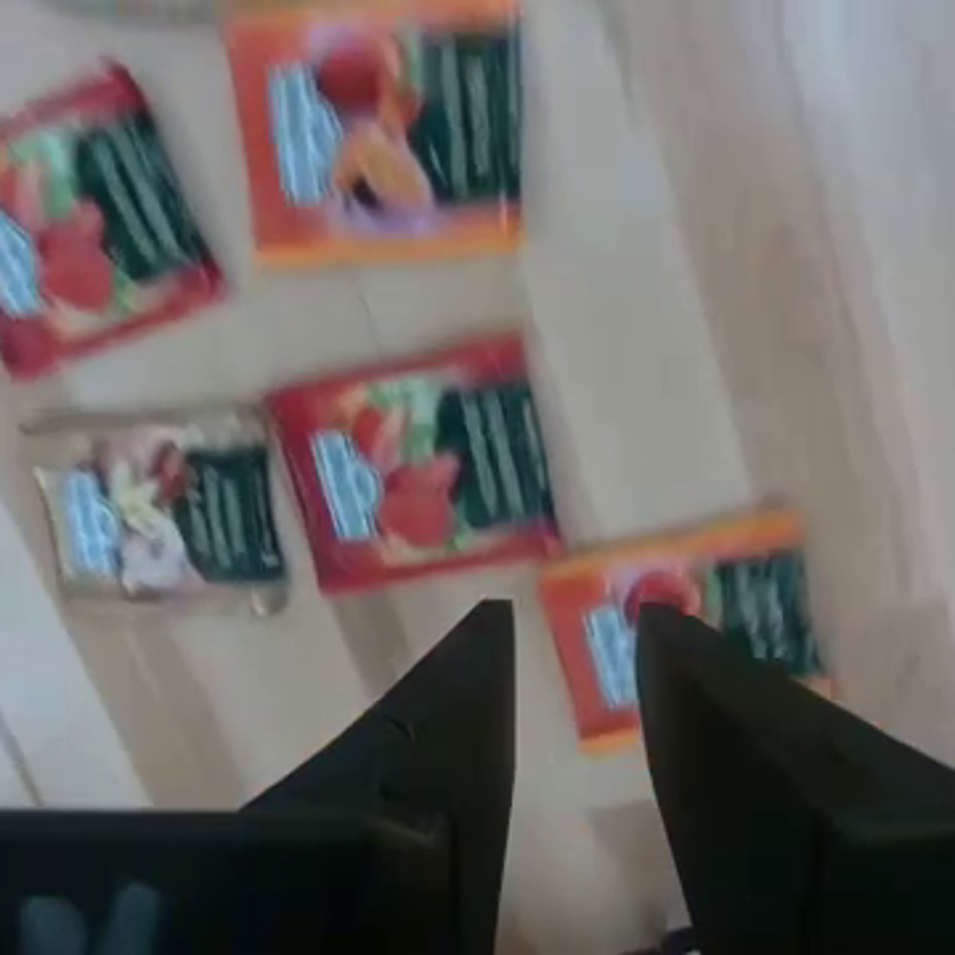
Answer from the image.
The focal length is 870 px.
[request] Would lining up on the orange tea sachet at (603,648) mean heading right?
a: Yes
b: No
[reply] a
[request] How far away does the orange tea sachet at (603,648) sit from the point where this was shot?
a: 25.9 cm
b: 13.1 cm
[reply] a
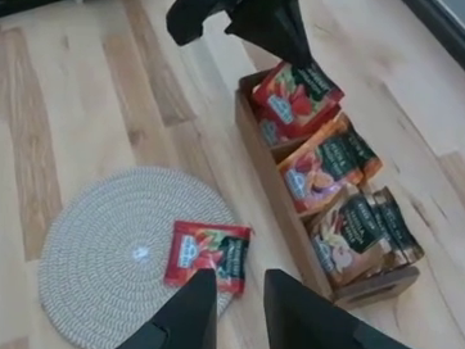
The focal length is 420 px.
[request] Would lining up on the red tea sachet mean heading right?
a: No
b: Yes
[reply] b
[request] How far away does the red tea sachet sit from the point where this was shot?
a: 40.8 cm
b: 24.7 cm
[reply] a
